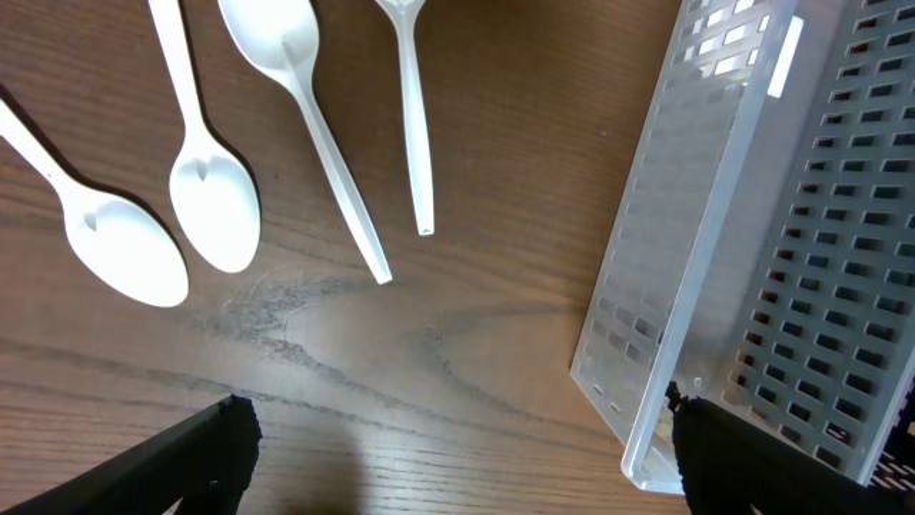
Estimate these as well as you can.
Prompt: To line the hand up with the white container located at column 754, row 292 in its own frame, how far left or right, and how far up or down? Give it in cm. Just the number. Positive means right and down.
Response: (18.5, 7.5)

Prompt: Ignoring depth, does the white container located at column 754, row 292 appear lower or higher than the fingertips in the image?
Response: higher

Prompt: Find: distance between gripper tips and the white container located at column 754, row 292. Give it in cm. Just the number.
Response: 26.8

